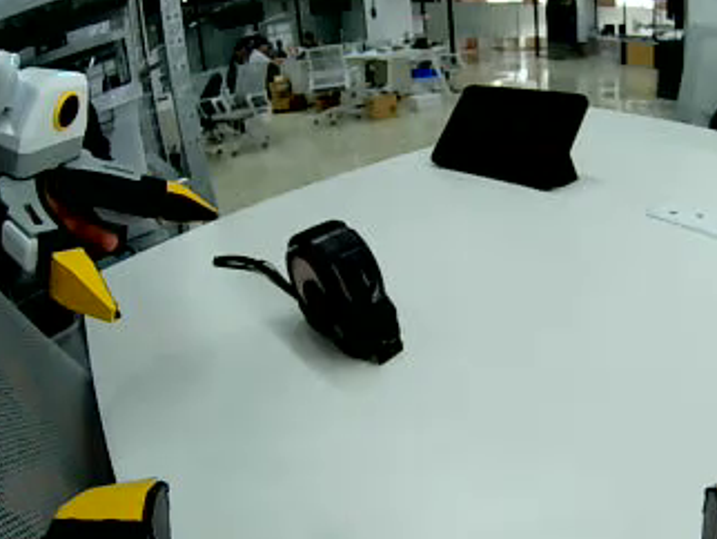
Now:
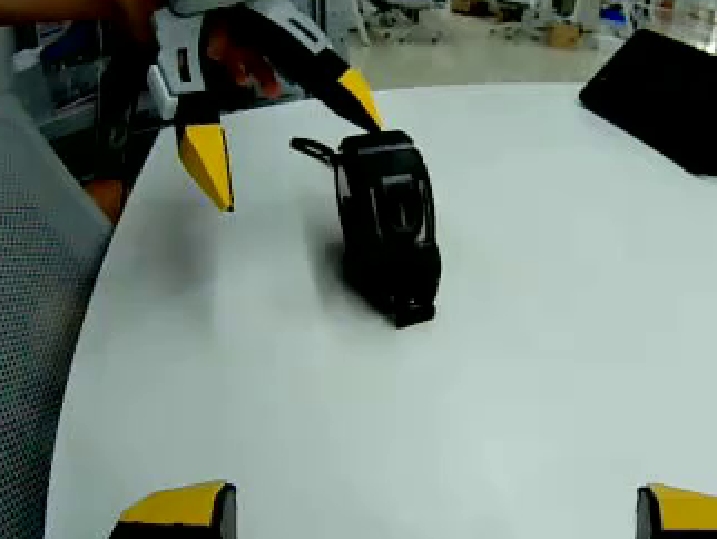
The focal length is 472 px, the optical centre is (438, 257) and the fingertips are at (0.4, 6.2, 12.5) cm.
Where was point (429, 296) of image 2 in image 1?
[396, 333]
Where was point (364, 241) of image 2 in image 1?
[337, 307]
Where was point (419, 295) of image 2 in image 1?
[388, 335]
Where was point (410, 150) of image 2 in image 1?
[348, 230]
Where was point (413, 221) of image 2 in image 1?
[372, 280]
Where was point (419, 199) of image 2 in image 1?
[370, 263]
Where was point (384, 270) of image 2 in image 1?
[361, 321]
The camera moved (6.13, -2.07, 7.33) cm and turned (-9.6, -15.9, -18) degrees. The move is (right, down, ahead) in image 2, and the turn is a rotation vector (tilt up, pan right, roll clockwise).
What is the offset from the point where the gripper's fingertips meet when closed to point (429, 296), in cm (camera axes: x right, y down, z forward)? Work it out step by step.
Same point in image 1: (396, 333)
Lens distortion: small
With the camera's turn undone = (396, 333) rotated by (9.6, 15.9, 18) degrees = (517, 258)
Parallax in x = 517 − 429 = 88 px
Pixels from centre = 517 − 438 = 79 px
Depth = (focal length × move right − pixels from centre × move ahead) / parallax = (472 × 6.13 − 79 × 7.33) / 88 = (2893.36 − 579.07) / 88 = 2314.29 / 88 = 26.3 cm
Right of the camera = (x − centre x) × depth / focal length = (429 − 438) × 26.3 / 472 = -0.5 cm
Down from the camera = (y − centre y) × depth / focal length = (296 − 257) × 26.3 / 472 = 2.2 cm
Offset = (right, down, depth) − fingertips = (-0.5, 2.2, 26.3) − (0.4, 6.2, 12.5) = (-0.9, -4.0, 13.8) cm
Between the fingers? no
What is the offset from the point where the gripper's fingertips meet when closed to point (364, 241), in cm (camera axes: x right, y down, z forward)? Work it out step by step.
Same point in image 1: (337, 307)
Lens distortion: small
With the camera's turn undone = (337, 307) rotated by (9.6, 15.9, 18) degrees = (470, 216)
Parallax in x = 470 − 364 = 106 px
Pixels from centre = 470 − 438 = 32 px
Depth = (focal length × move right − pixels from centre × move ahead) / parallax = (472 × 6.13 − 32 × 7.33) / 106 = (2893.36 − 234.56) / 106 = 2658.8 / 106 = 25.1 cm
Right of the camera = (x − centre x) × depth / focal length = (364 − 438) × 25.1 / 472 = -3.9 cm
Down from the camera = (y − centre y) × depth / focal length = (241 − 257) × 25.1 / 472 = -0.9 cm
Offset = (right, down, depth) − fingertips = (-3.9, -0.9, 25.1) − (0.4, 6.2, 12.5) = (-4.3, -7.1, 12.6) cm
Between the fingers? no
